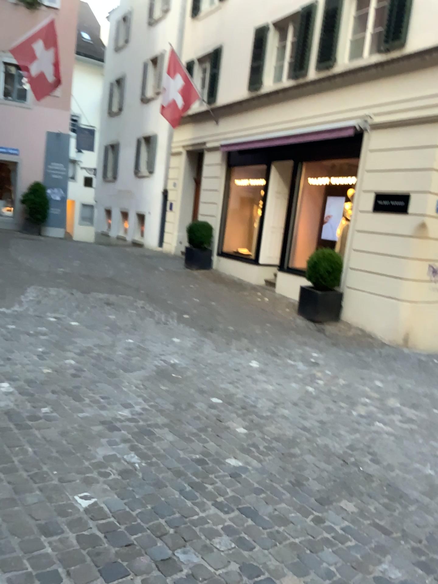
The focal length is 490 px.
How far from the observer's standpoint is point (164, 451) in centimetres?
288

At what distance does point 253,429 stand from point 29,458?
1.62 meters

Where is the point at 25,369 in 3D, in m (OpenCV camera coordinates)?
(-1.49, 0.65, 3.78)

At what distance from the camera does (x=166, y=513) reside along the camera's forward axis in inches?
88.5

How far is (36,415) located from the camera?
301 cm

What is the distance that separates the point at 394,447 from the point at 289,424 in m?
0.82

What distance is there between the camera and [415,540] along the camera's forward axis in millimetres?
2480

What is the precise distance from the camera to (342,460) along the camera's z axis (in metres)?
3.28

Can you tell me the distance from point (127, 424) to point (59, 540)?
4.05ft

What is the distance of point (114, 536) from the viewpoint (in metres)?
2.02

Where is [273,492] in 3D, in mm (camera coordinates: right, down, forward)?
(301, 1121, 2646)

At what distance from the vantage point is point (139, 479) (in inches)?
98.5

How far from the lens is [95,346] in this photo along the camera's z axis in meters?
4.80

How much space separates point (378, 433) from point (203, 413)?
4.82 ft

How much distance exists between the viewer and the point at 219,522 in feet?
7.42

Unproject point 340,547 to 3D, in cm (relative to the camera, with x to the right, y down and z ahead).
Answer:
(57, 122, 228)
